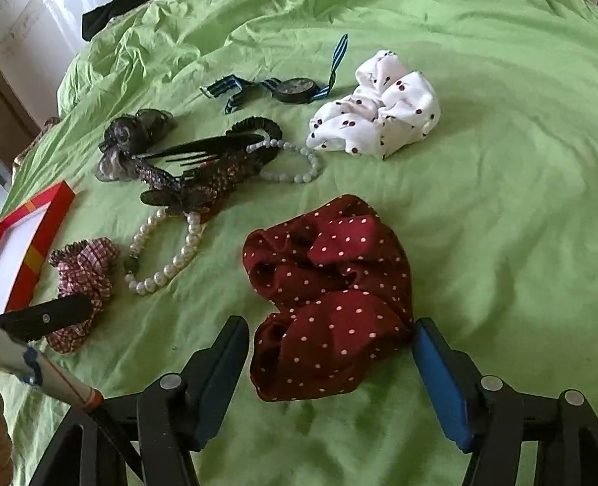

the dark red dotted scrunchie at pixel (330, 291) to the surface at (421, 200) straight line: 7.7 centimeters.
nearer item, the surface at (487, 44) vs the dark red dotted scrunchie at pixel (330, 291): The dark red dotted scrunchie at pixel (330, 291).
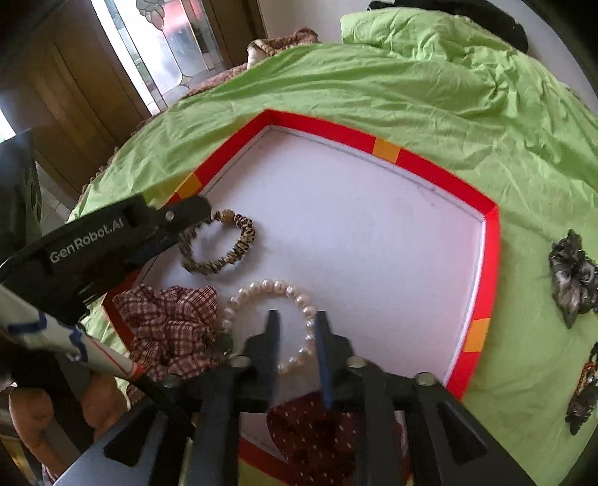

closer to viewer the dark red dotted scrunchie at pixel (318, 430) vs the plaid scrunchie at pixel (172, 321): The dark red dotted scrunchie.
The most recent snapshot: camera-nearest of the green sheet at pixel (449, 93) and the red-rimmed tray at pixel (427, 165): The red-rimmed tray.
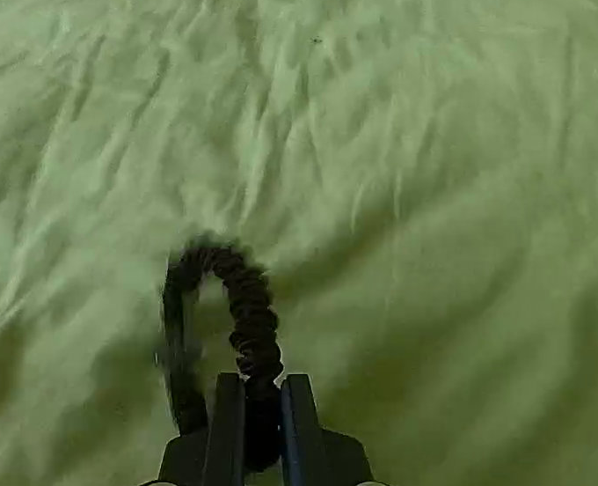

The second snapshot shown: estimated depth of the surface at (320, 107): 26.3 centimeters.
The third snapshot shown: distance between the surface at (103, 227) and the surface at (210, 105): 6.6 centimeters.
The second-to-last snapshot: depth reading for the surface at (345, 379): 7.3 centimeters.
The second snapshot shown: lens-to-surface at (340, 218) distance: 17.7 centimeters.
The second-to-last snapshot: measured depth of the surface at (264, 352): 8.2 centimeters.
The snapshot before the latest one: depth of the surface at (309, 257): 16.6 centimeters.
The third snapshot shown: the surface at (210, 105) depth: 21.1 centimeters.
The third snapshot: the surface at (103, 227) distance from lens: 18.6 centimeters.
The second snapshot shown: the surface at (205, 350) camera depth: 13.5 centimeters.
